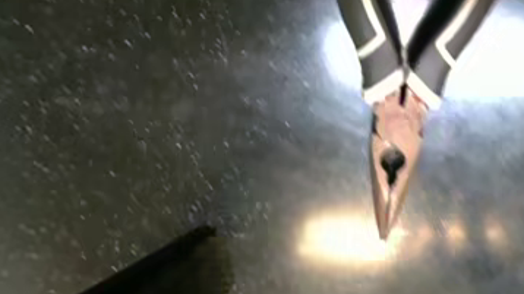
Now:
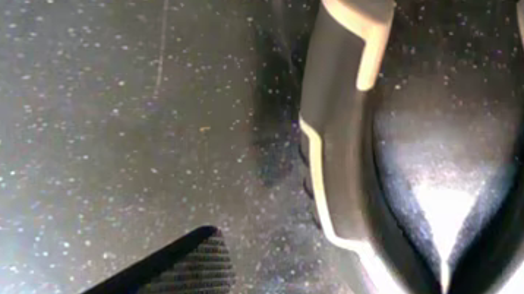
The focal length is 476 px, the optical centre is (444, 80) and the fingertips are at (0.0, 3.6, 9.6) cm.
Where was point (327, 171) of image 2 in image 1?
out of view
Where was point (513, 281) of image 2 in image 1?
[456, 16]
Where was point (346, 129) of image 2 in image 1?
out of view
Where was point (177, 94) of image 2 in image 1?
out of view
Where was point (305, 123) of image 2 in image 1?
out of view
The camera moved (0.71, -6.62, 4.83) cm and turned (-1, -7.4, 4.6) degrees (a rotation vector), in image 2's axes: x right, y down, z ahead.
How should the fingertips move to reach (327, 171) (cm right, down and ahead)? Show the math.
Match in image 1: out of view, so can't triangulate
Estimated depth ~ 8.6 cm
Right of the camera = (x - centre x) * depth / focal length = (327 - 444) * 8.6 / 476 = -2.1 cm
Down from the camera = (y - centre y) * depth / focal length = (171 - 80) * 8.6 / 476 = 1.6 cm
Offset = (right, down, depth) - fingertips = (-2.1, 1.6, 8.6) - (0.0, 3.6, 9.6) = (-2.1, -2.0, -1.0) cm
If I closed now, would that point be between the fingertips? no
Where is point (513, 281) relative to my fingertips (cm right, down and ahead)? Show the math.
Match in image 1: (456, 16)
Lens distortion: small
Without the rotation = (456, 16) rotated by (1, 7.4, -4.6) degrees = (512, 4)
Parallax in y = 4 - 281 = -277 px
Pixels from centre = 4 - 80 = -76 px
Depth = (focal length * move down - pixels from centre * move ahead) / parallax = (476 * (-6.62) - (-76) * 4.83) / (-277) = (-3151.12 - (-367.08)) / (-277) = -2784.04 / (-277) = 10.1 cm
Right of the camera = (x - centre x) * depth / focal length = (513 - 444) * 10.1 / 476 = 1.5 cm
Down from the camera = (y - centre y) * depth / focal length = (281 - 80) * 10.1 / 476 = 4.3 cm
Offset = (right, down, depth) - fingertips = (1.5, 4.3, 10.1) - (0.0, 3.6, 9.6) = (1.5, 0.7, 0.5) cm
If I closed now, would that point be between the fingertips? yes
